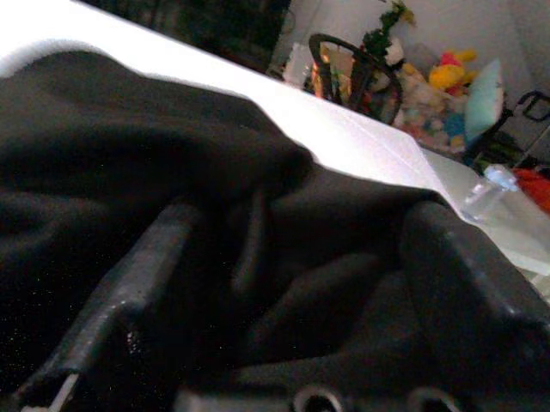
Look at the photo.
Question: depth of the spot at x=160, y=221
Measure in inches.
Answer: 3.0 in from the camera.

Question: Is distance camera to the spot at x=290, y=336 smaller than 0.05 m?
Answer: no

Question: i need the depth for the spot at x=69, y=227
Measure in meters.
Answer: I'd say 0.073 m.

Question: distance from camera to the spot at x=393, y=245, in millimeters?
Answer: 103 mm, roughly.

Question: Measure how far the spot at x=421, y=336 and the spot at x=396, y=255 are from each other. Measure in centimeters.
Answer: Roughly 2.3 cm.

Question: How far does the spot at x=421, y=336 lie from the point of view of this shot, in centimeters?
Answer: Close to 8.7 cm.

